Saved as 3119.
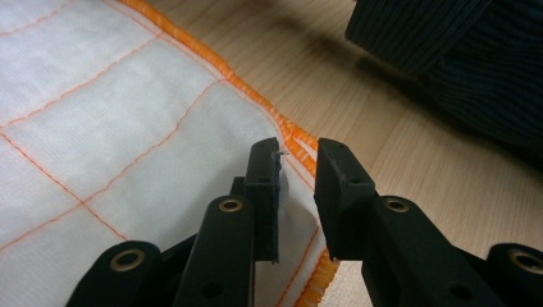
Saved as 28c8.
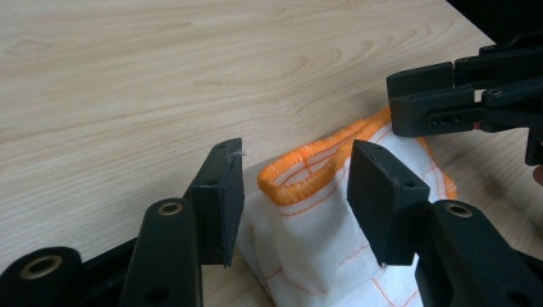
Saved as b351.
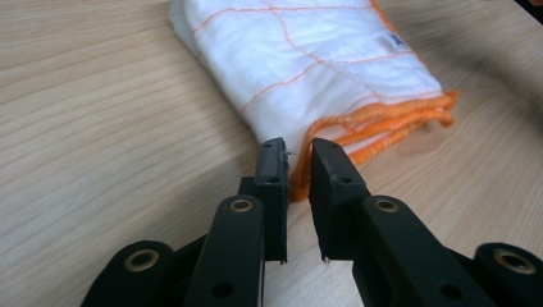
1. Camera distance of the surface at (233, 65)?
12.7 centimeters
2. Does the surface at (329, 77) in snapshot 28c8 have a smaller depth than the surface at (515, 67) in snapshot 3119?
nope
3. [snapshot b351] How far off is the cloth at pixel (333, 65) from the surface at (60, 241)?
13.0 centimeters
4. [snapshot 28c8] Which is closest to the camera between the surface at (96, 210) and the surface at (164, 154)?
the surface at (96, 210)
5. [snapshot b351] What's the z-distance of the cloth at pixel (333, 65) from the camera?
13.5 centimeters
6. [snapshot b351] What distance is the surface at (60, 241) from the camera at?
9.1 centimeters
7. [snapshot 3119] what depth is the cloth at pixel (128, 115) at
13.1 centimeters
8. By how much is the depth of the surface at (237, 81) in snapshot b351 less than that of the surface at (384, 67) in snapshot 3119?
5.8 centimeters
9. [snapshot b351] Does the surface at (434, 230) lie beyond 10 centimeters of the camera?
yep
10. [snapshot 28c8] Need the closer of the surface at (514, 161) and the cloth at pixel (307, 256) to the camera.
the cloth at pixel (307, 256)
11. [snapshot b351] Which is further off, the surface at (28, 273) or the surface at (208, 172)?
the surface at (208, 172)
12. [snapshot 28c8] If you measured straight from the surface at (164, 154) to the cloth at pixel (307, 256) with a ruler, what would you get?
9.3 centimeters
